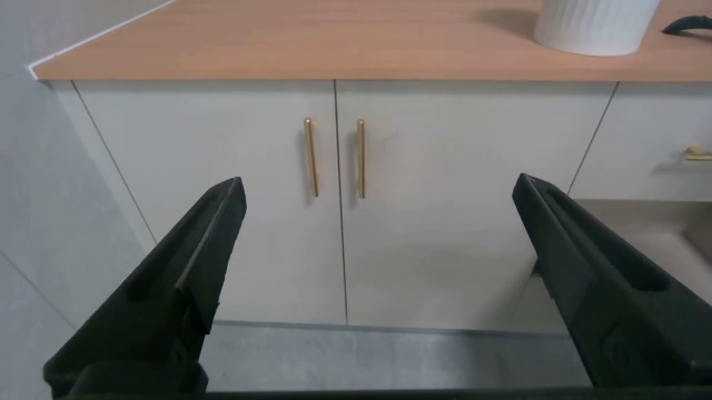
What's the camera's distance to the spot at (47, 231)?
21.9 inches

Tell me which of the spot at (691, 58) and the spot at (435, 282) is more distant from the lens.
The spot at (435, 282)

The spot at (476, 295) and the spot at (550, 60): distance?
21.7 inches

